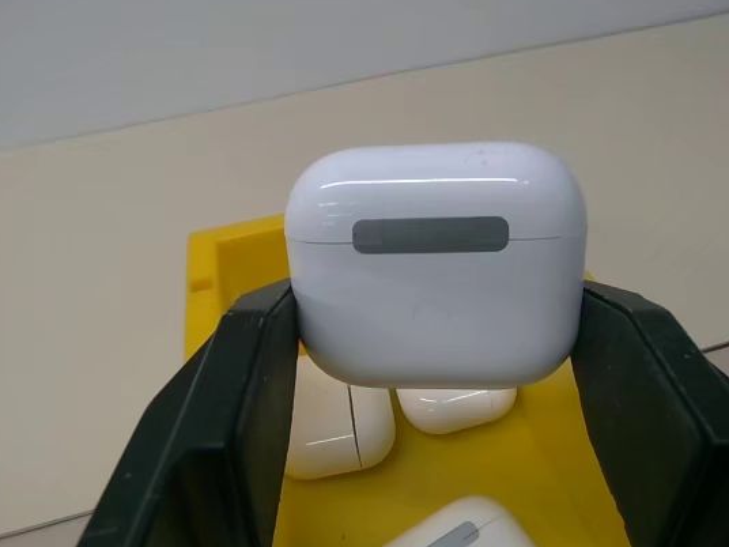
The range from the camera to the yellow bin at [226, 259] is 7.3 in.
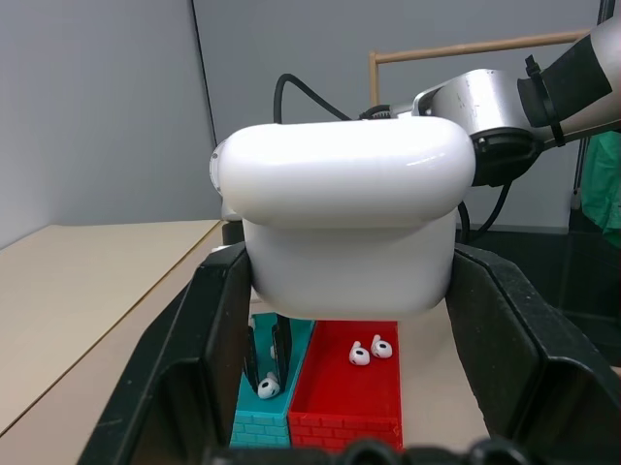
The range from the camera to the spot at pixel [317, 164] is 2.9 in.
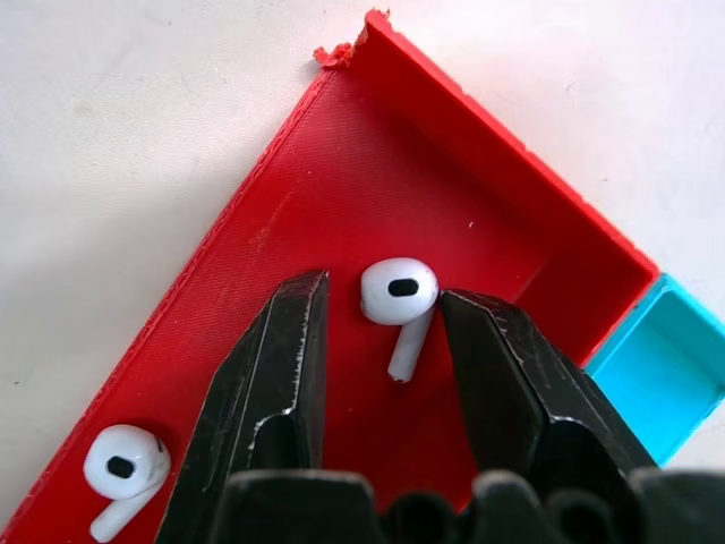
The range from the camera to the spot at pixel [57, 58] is 3.5 in.
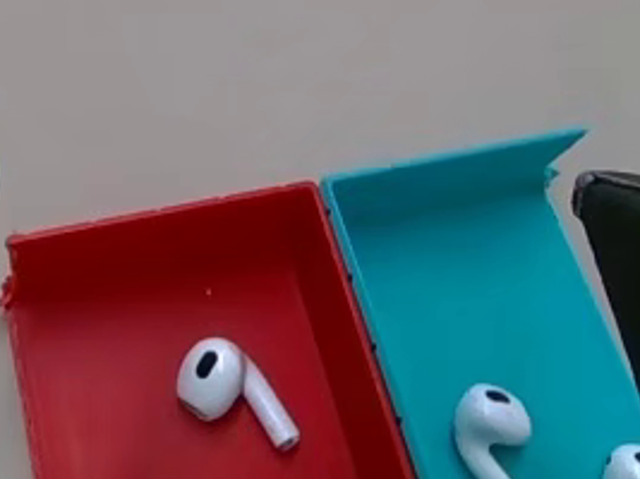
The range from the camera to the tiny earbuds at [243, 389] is 8.5 in.
